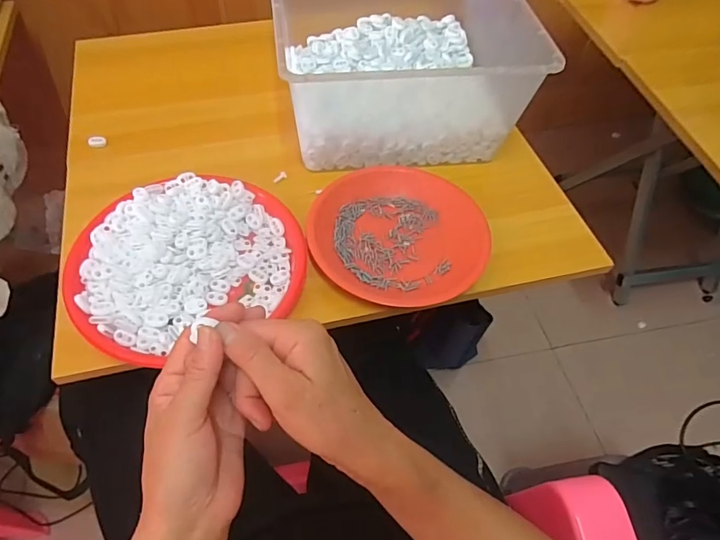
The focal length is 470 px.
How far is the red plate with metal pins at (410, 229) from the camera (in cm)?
53.7
